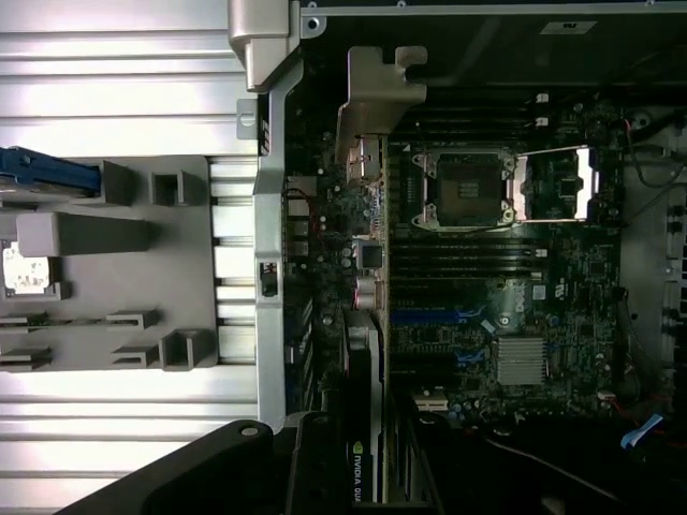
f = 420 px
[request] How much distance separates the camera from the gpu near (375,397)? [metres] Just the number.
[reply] 0.146
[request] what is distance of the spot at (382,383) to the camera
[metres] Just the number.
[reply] 0.147
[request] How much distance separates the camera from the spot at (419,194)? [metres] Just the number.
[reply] 0.388
